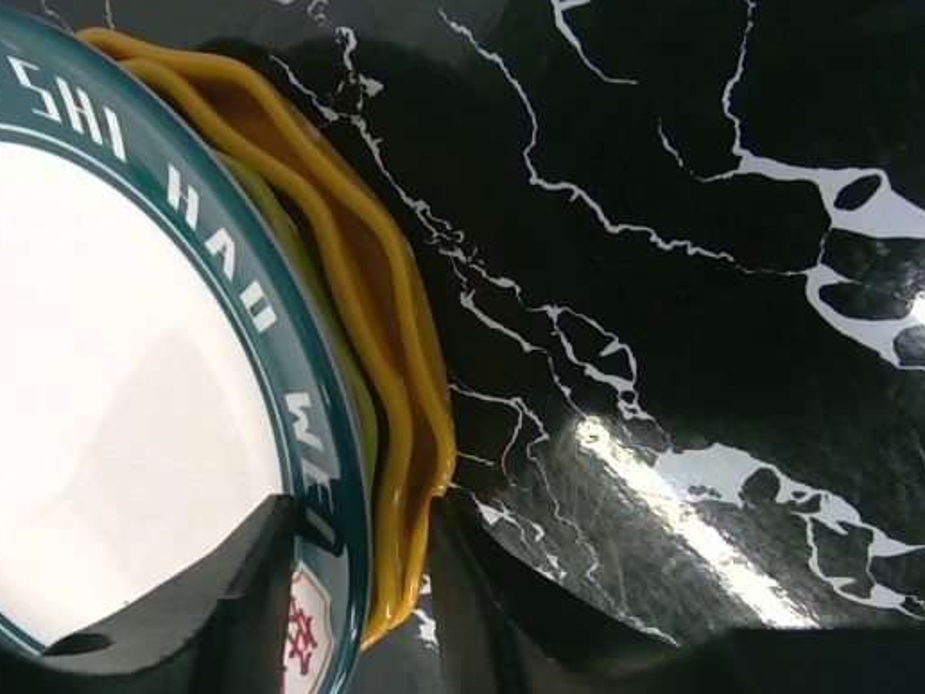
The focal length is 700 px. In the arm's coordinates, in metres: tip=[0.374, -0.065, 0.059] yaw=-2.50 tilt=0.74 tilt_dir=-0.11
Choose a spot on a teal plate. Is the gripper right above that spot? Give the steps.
Teal plate: at (60, 350)
Where the gripper would land: (359, 513)
Offset right in the image ≈ -0.082 m
Offset up in the image ≈ 0.025 m
Image right, in the arm's axes = (cos(yaw), sin(yaw)) = (cos(-2.50), sin(-2.50)) = (-0.801, -0.598)
Image up, in the arm's axes = (-sin(yaw), cos(yaw)) = (0.598, -0.801)
Move = offset right × image right + offset up × image up = -0.082 × (-0.801, -0.598) + 0.025 × (0.598, -0.801) = (0.081, 0.029) m
Target = tip + move = (0.374, -0.065) + (0.081, 0.029) = (0.455, -0.036) m
Distance to move = √(0.081² + 0.029²) = 0.086 m
Lined up (within 0.02 m)? 0.086 ≥ 0.02, so no
